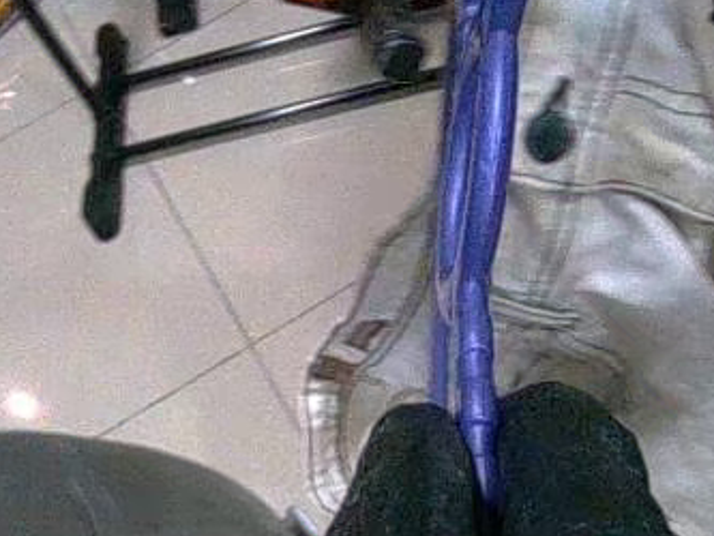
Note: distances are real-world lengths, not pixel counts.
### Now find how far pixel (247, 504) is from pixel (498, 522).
about 40.3cm

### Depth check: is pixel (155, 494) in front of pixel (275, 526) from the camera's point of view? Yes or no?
yes

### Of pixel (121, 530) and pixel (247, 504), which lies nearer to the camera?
pixel (121, 530)

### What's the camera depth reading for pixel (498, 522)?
about 7.6cm

